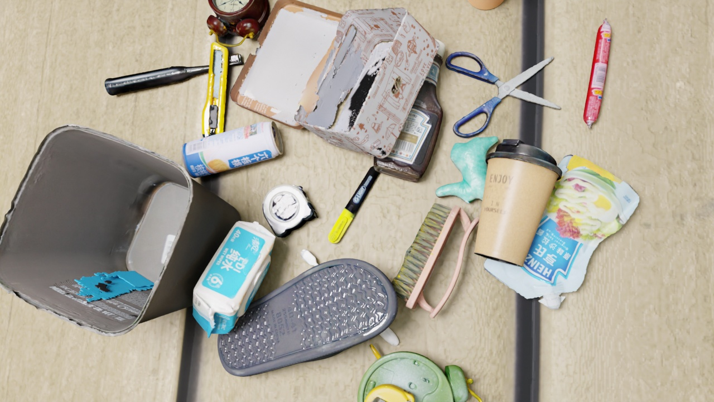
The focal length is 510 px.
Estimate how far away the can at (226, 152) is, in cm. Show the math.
Opposite edges: (184, 163), (280, 136)
Actual size across the view ≈ 14.2 cm
Apparent size = √((280 − 184)² + (163 − 136)²) = 100 px
Depth = focal length × actual size / apparent size = 510 × 14.2 / 100 = 72.4 cm
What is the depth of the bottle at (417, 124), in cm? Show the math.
Opposite edges: (444, 44), (378, 171)
Actual size across the view ≈ 19.7 cm
Apparent size = √((444 − 378)² + (171 − 44)²) = 143 px
Depth = focal length × actual size / apparent size = 510 × 19.7 / 143 = 70.3 cm
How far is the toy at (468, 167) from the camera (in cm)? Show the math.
Opposite edges: (486, 136), (467, 203)
Actual size across the view ≈ 9.2 cm
Apparent size = √((486 − 467)² + (203 − 136)²) = 70 px
Depth = focal length × actual size / apparent size = 510 × 9.2 / 70 = 67.0 cm
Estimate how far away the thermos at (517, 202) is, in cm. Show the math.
Opposite edges: (532, 145), (487, 257)
Actual size across the view ≈ 14.9 cm
Apparent size = √((532 − 487)² + (257 − 145)²) = 121 px
Depth = focal length × actual size / apparent size = 510 × 14.9 / 121 = 62.8 cm
